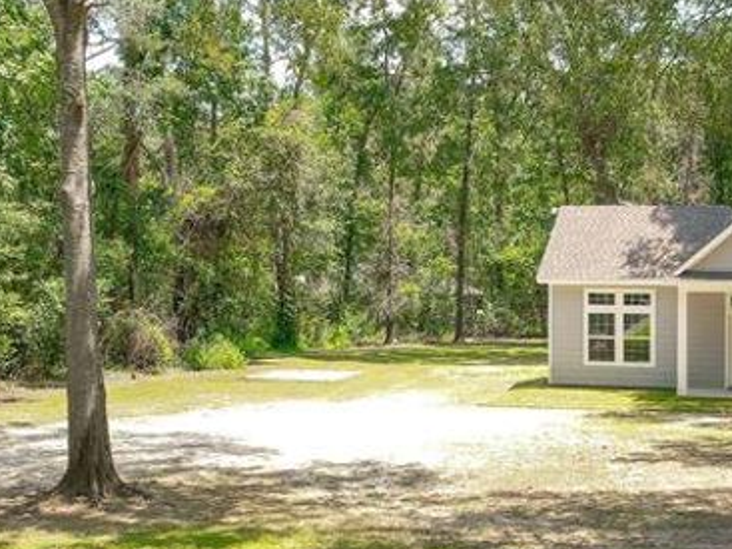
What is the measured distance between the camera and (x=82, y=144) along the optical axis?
1122cm

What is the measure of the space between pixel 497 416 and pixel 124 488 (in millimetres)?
8170

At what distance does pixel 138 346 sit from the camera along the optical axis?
2565 cm

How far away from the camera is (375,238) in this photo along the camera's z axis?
4116 centimetres

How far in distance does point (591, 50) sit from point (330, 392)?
14.4 metres

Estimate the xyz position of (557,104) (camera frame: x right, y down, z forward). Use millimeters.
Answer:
(6339, -5552, 36985)

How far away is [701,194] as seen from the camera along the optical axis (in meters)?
42.7

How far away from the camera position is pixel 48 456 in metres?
14.2

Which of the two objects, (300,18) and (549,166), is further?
(549,166)

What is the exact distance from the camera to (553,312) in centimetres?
2397

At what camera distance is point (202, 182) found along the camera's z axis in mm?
29648

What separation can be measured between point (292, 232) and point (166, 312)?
487cm

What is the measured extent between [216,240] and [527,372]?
8.56 metres

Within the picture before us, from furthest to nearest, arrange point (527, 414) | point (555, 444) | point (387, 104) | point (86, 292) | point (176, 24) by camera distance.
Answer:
point (387, 104) > point (176, 24) > point (527, 414) > point (555, 444) > point (86, 292)

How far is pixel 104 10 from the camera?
24576mm

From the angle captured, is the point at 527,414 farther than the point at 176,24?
No

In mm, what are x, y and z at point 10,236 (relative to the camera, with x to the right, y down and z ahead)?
(-6475, -679, 21619)

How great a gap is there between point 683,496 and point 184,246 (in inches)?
769

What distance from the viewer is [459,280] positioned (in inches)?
1575

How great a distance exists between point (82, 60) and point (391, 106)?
91.1ft

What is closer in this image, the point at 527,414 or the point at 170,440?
the point at 170,440

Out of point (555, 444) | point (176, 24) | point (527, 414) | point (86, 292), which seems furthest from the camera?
point (176, 24)

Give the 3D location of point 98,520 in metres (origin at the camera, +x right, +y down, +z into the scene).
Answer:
(-2.36, 2.20, 10.34)
